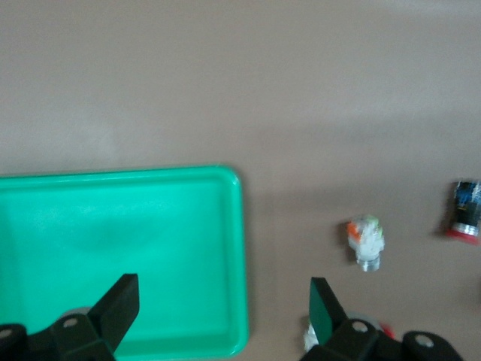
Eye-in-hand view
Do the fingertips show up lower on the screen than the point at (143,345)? No.
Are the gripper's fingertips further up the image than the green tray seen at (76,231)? No.
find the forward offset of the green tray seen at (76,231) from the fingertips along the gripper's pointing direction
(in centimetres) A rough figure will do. 20 centimetres.
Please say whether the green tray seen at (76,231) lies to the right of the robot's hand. No.
